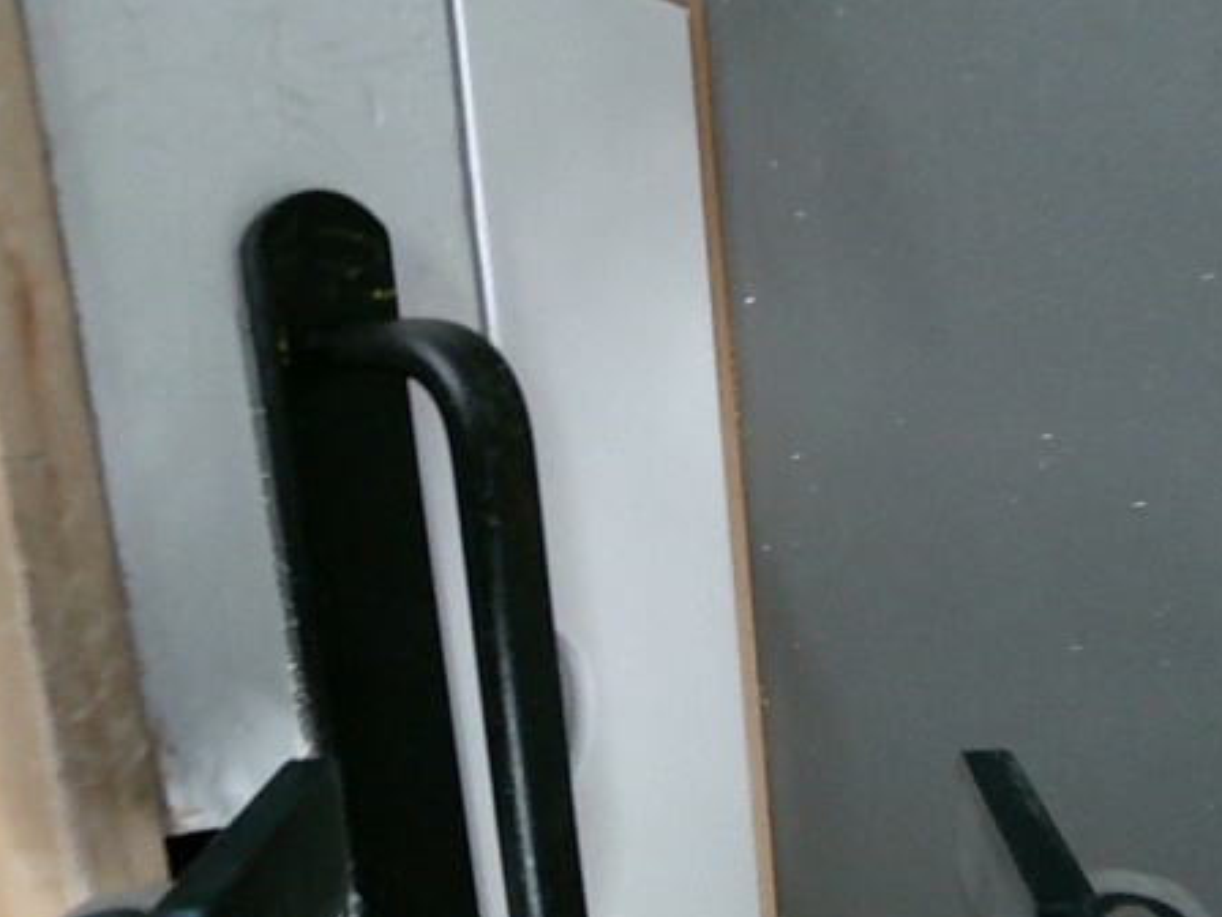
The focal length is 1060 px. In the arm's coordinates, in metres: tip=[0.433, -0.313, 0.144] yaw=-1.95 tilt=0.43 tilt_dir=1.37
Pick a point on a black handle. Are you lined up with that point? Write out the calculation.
Black handle: at (492, 680)
Spot straight below the gripper: (906, 560)
Gap right in the picture ≈ -0.023 m
Gap up in the picture ≈ 0.024 m, after correcting for the viewing angle (in raw pixels, the point is below the landing spot)
Picture right, in the arm's axes = (cos(yaw), sin(yaw)) = (cos(-1.95), sin(-1.95)) = (-0.370, -0.929)
Picture up, in the arm's axes = (-sin(yaw), cos(yaw)) = (0.929, -0.370)
Move = gap right * picture right + gap up * picture up = -0.023 * (-0.370, -0.929) + 0.024 * (0.929, -0.370) = (0.031, 0.012) m
Target = tip + move = (0.433, -0.313) + (0.031, 0.012) = (0.464, -0.301) m
Distance to move = sqrt(0.031^2 + 0.012^2) = 0.033 m
Lined up (within 0.02 m)? 0.033 >= 0.02, so no
